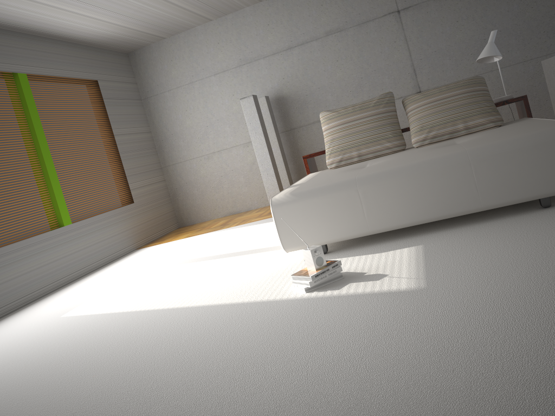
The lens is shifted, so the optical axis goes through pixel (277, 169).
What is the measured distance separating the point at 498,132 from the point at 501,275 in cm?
177

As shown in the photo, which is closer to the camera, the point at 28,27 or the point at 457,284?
the point at 457,284

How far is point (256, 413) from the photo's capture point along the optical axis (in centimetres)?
169

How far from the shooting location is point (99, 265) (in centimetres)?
624

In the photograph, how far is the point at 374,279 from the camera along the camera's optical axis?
2.74 m

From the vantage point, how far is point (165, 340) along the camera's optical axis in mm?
2715

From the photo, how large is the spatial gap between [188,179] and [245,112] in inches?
79.9

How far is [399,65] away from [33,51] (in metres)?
5.00

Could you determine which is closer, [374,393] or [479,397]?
[479,397]

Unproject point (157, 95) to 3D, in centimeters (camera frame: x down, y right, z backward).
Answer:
(-127, -204, -817)

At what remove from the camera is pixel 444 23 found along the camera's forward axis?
22.4ft

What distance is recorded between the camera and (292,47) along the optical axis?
7.45m

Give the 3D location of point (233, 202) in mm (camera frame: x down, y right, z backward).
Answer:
(547, -741, -8033)

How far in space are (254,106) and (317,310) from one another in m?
4.56

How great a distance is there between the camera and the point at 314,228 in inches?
140

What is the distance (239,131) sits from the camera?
7853mm

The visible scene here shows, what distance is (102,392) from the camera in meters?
2.24

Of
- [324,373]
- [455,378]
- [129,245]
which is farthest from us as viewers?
[129,245]

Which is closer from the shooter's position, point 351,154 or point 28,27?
point 351,154

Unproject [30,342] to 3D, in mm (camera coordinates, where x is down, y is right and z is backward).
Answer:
(1266, -1811, -3507)

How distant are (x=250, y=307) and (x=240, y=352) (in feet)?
2.01

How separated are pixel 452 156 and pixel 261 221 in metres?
3.43

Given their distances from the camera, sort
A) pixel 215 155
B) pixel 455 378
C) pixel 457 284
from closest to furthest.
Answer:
pixel 455 378
pixel 457 284
pixel 215 155
